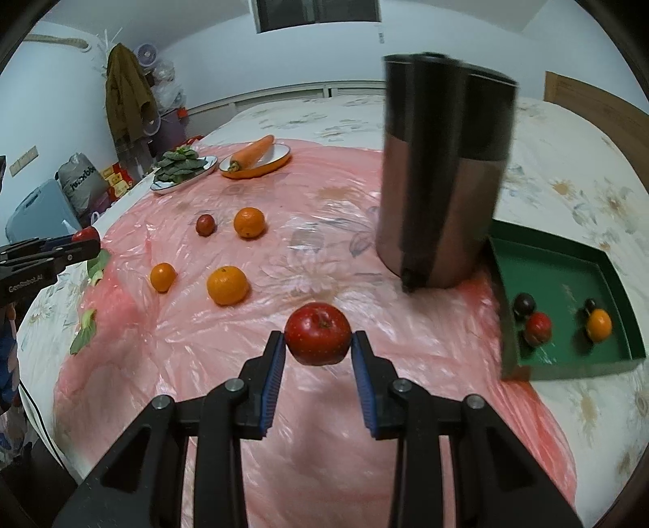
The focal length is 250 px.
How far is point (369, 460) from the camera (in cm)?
12.9
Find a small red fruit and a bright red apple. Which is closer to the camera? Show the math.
Small red fruit: pixel (205, 225), depth ≈ 34.8 cm
Bright red apple: pixel (317, 333), depth ≈ 10.6 cm
Compare the depths: 10.6 < 34.8
Closer: bright red apple
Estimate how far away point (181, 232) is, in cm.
36.3
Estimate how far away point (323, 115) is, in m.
0.859
